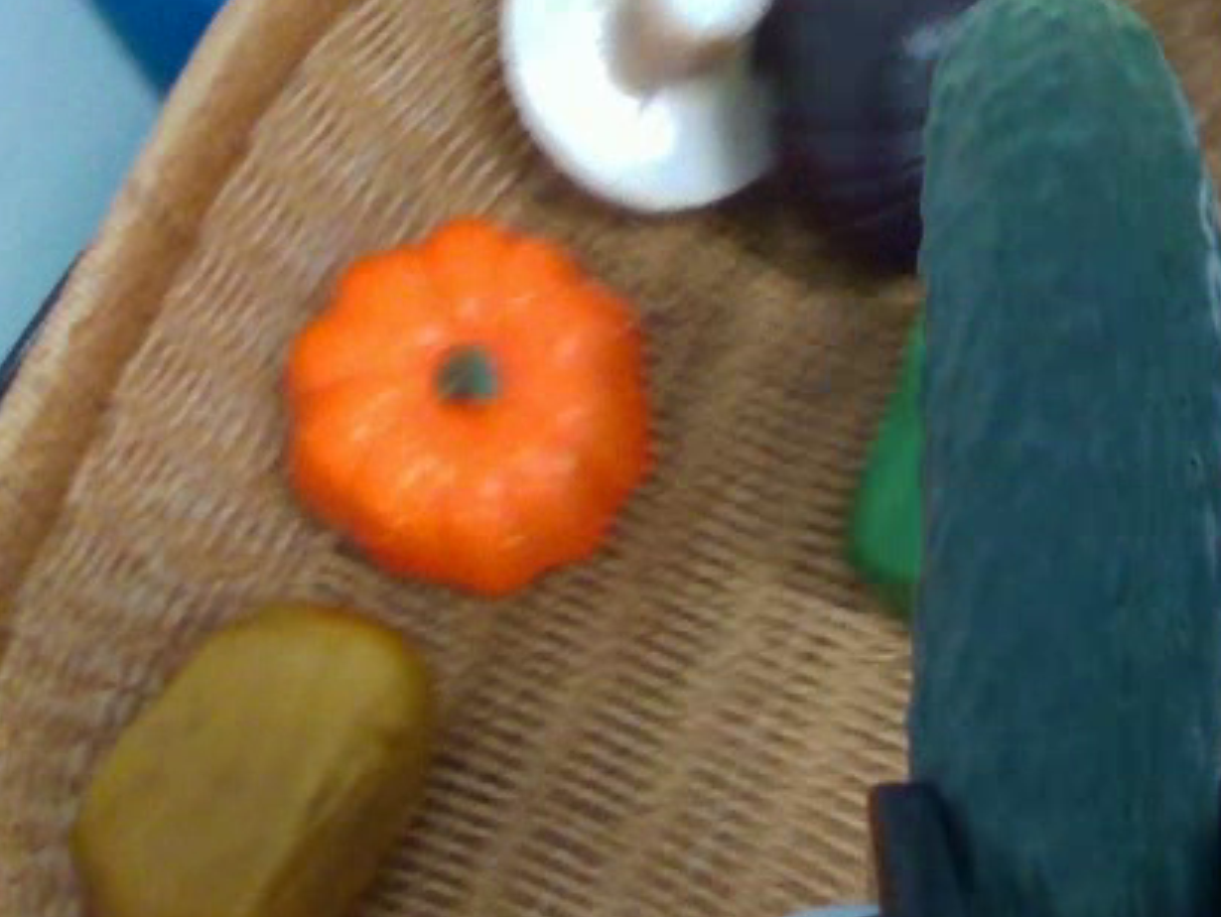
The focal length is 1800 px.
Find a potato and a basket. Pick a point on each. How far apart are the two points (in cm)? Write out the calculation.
Potato: pixel (245, 808), depth ≈ 38.0 cm
Basket: pixel (126, 442), depth ≈ 40.8 cm
Difference in the image plane ≈ 8.8 cm
Depth difference = 40.8 - 38.0 = 2.8 cm
Total distance = sqrt(difference in the image plane^2 + depth difference^2) = sqrt(8.8^2 + 2.8^2) = 9.2 cm
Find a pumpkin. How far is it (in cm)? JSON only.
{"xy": [469, 406], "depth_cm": 38.7}
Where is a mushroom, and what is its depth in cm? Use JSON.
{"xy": [635, 87], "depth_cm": 41.8}
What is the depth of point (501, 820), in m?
0.425
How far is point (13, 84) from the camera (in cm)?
47.9
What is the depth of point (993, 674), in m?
0.167
